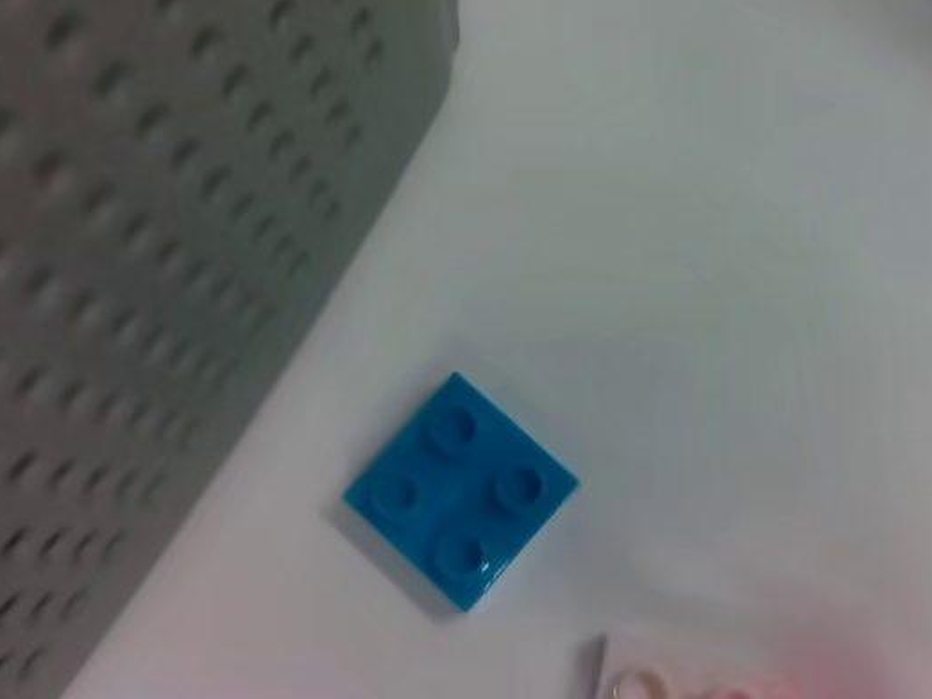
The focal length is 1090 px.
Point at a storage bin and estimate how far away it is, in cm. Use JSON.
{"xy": [170, 199], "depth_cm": 12.0}
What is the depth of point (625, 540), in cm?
20.4
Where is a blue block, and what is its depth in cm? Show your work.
Position in the image: (462, 490)
Edges: (400, 556), (519, 427)
Apparent span = √((519 − 400)² + (556 − 427)²) = 176 px
Physical span ≈ 3.1 cm
Depth = focal length × physical span ÷ apparent span = 1090 × 3.1 ÷ 176 = 19.2 cm
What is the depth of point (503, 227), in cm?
21.7
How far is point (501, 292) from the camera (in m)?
0.214
